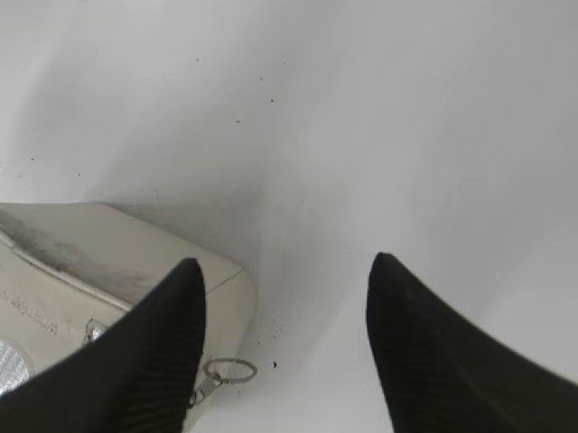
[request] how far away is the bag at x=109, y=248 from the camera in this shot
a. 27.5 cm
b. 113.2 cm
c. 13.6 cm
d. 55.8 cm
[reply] a
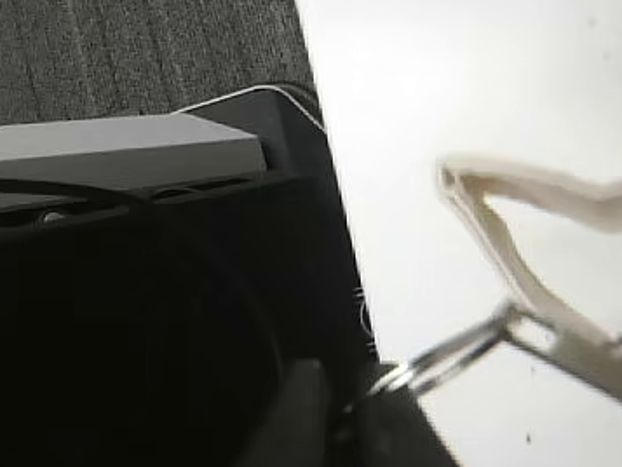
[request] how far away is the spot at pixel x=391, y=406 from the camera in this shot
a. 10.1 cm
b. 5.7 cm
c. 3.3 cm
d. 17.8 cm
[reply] a
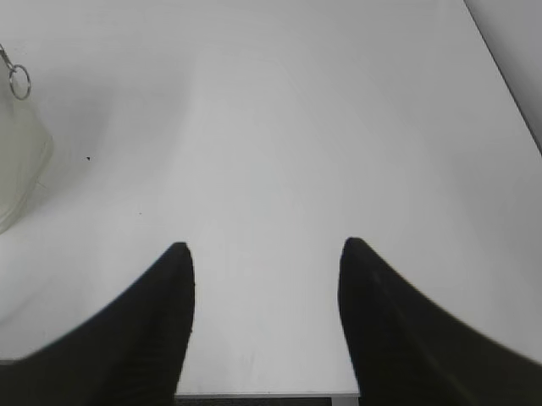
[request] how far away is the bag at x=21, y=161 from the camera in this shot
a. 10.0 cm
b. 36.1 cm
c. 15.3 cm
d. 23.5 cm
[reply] b
